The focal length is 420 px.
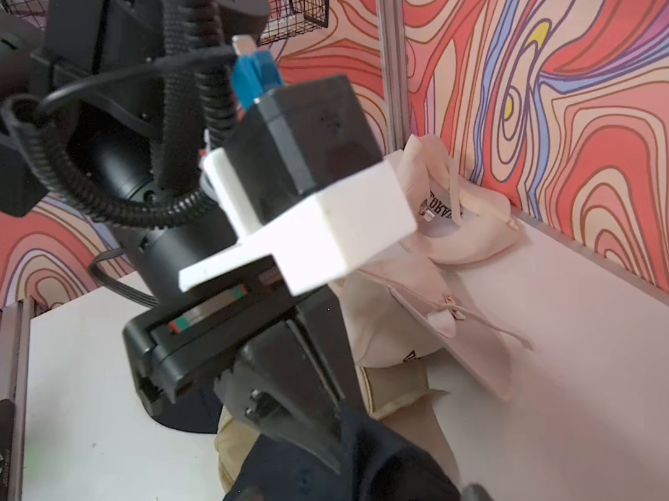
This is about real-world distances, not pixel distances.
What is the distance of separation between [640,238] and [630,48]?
21.7cm

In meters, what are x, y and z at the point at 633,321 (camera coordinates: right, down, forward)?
(0.354, 0.079, 0.461)

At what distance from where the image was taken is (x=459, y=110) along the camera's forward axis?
2.414 feet

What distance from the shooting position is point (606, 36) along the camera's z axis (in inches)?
18.66

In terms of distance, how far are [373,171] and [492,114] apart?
0.637 metres

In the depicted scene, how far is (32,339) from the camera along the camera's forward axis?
63.5cm

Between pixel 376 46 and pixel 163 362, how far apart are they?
78.2 centimetres

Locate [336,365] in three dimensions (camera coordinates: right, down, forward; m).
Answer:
(0.001, 0.046, 0.173)

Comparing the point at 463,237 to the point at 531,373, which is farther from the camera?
the point at 463,237

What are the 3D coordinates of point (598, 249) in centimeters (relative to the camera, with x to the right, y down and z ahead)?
(38.5, -0.1, 57.7)

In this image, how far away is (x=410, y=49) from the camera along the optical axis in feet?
2.611

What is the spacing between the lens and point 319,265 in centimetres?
10.7

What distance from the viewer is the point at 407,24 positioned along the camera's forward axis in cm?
77.3

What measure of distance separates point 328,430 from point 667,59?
1.677 feet

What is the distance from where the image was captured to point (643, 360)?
1.389ft

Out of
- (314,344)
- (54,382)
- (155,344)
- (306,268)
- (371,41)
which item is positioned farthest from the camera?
(371,41)

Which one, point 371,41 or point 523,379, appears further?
point 371,41

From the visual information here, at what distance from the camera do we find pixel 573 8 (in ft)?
1.631

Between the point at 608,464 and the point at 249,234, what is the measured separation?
407mm

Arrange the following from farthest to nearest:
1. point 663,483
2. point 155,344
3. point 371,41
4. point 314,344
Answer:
point 371,41, point 663,483, point 314,344, point 155,344

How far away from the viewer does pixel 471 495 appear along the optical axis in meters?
0.084

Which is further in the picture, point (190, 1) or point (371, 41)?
point (371, 41)

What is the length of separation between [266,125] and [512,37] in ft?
1.994
